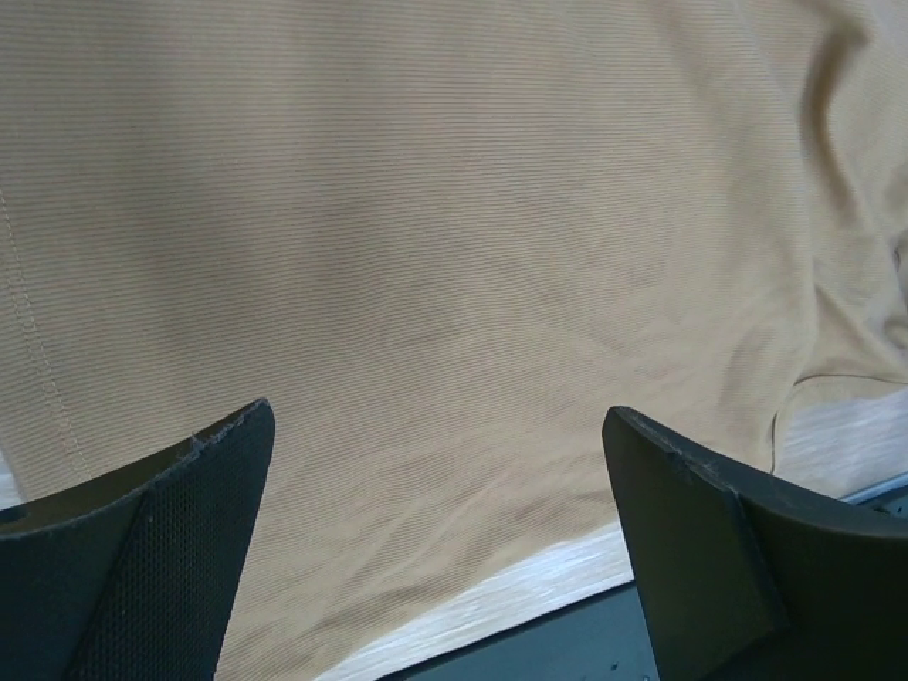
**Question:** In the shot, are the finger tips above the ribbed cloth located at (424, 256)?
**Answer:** no

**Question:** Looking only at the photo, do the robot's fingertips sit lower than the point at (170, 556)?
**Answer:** no

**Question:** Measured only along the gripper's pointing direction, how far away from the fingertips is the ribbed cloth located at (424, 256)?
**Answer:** 72 millimetres

